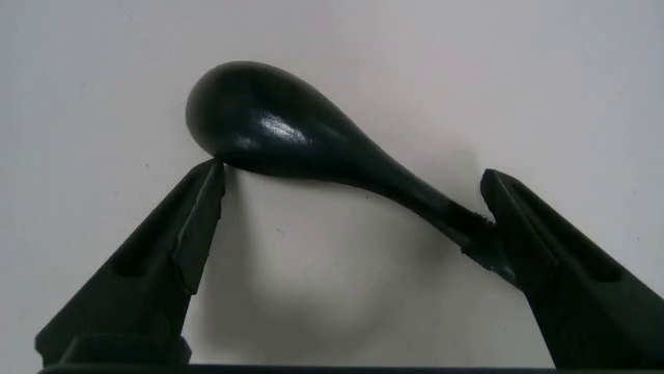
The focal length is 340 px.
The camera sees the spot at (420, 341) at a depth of 5.1in.
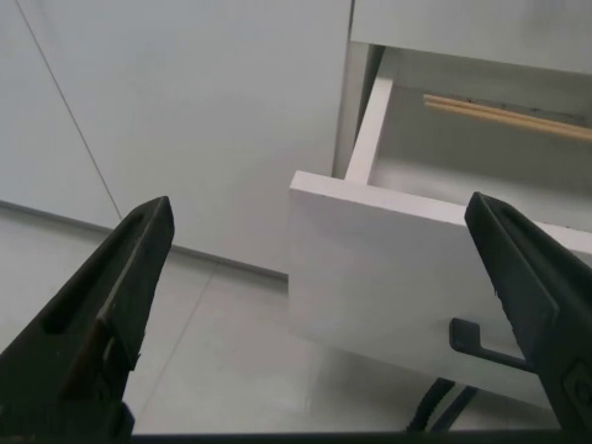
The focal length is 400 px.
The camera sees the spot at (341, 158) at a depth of 18.9in.
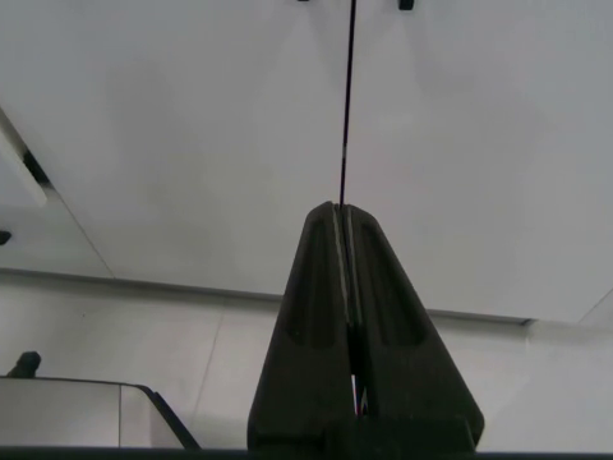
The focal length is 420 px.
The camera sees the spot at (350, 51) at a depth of 15.2in.
